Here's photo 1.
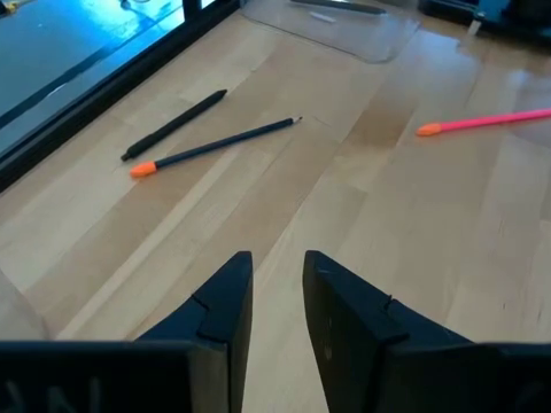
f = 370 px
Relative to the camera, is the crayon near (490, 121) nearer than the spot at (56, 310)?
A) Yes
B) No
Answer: B)
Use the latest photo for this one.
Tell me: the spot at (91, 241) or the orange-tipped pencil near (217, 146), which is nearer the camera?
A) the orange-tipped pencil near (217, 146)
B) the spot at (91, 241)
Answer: B)
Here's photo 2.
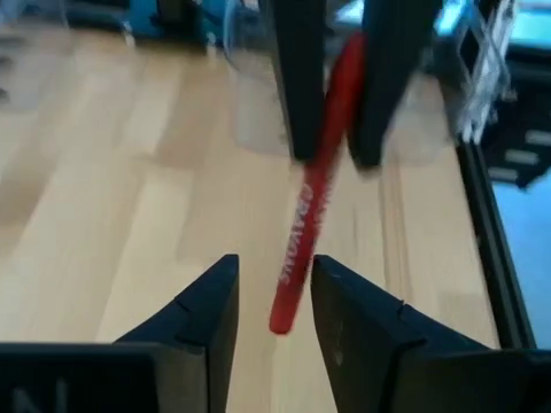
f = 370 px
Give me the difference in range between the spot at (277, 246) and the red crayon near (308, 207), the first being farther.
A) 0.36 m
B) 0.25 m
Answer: B)
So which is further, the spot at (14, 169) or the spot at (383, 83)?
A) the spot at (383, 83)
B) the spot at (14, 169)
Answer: B)
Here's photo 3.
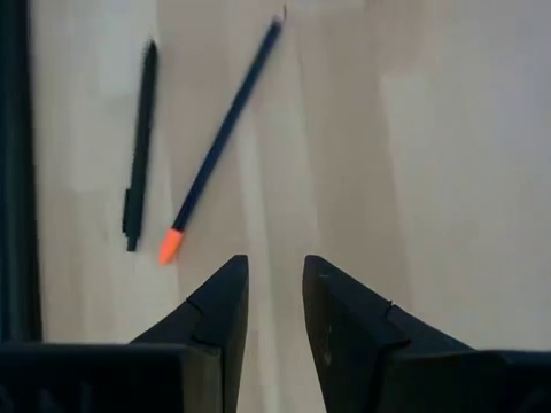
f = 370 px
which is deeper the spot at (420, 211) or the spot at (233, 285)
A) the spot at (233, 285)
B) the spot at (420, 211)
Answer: B)
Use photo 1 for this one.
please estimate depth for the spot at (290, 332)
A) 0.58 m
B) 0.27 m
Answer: B)
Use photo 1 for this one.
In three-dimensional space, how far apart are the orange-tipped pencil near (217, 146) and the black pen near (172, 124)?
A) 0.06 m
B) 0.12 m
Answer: A)
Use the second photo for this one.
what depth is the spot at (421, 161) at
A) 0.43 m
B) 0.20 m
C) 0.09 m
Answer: A)
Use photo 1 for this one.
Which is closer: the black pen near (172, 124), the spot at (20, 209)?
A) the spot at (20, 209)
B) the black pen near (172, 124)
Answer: A)
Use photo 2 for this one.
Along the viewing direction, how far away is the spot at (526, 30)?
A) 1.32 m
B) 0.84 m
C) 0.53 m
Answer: C)
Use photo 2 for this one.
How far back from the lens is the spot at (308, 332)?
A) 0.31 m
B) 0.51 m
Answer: A)
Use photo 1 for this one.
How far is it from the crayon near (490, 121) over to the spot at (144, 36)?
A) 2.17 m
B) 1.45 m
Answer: A)
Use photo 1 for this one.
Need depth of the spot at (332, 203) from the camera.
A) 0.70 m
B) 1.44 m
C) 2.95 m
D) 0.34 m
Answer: D)
